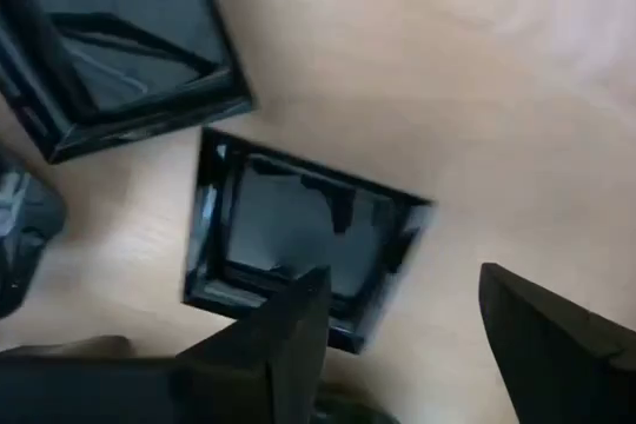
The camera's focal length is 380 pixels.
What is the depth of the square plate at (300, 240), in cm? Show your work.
Real size ≈ 7.0 cm
Edge pixels: (192, 214), (395, 281)
Apparent size = √((395 - 192)² + (281 - 214)²) = 214 px
Distance = focal length · real size / apparent size = 380 · 7.0 / 214 = 12.4 cm
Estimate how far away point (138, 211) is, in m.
0.127
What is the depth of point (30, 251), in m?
0.117
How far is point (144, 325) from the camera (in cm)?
15.3
